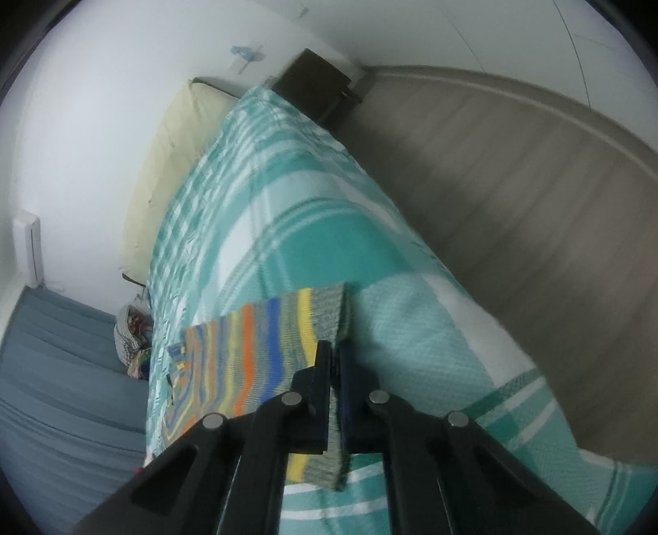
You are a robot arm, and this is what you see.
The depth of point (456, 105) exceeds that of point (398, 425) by 58cm.
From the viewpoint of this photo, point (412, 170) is 75cm away.
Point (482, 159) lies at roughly 55cm from the camera.
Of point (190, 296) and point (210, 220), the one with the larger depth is point (210, 220).
